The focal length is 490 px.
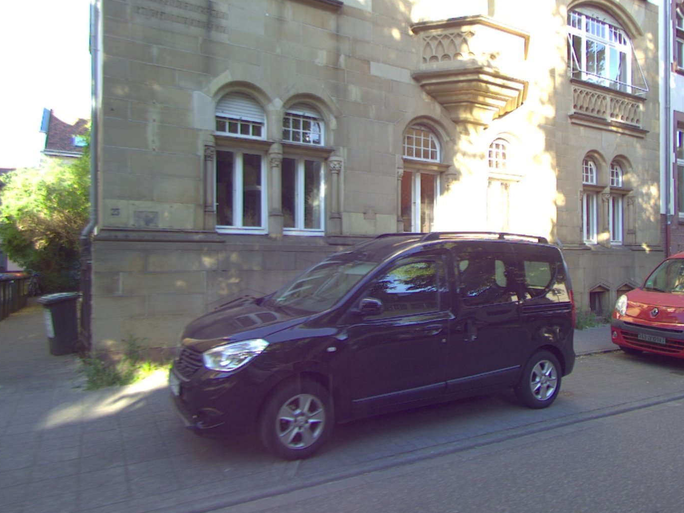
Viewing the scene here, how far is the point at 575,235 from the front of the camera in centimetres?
1081

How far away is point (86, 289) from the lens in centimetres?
675

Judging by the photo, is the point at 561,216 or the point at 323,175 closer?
the point at 323,175

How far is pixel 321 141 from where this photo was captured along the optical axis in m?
7.93

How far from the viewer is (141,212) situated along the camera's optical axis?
21.3 feet

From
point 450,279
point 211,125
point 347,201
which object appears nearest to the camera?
point 450,279

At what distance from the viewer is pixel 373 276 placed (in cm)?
433

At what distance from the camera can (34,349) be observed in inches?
329

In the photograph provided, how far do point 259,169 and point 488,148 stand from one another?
4.81 metres

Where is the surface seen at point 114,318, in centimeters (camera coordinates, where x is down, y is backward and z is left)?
(73, -626, 280)

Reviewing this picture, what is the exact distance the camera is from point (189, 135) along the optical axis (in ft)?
22.2

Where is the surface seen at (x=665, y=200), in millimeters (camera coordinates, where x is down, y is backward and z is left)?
(-1418, -12389, -8522)

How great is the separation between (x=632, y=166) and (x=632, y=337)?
6.17 metres

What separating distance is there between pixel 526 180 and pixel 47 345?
9023 mm

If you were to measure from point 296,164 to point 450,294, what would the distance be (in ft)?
13.2

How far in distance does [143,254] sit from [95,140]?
7.80ft

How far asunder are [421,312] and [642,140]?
35.5 ft

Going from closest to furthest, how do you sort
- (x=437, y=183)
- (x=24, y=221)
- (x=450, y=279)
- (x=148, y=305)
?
(x=450, y=279) → (x=148, y=305) → (x=437, y=183) → (x=24, y=221)

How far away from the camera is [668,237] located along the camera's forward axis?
41.3 feet

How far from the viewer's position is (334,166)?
7.79m

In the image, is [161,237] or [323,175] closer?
[161,237]

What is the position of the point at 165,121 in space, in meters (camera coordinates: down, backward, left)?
(-1.74, -6.68, 2.35)

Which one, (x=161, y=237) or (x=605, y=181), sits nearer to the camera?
(x=161, y=237)
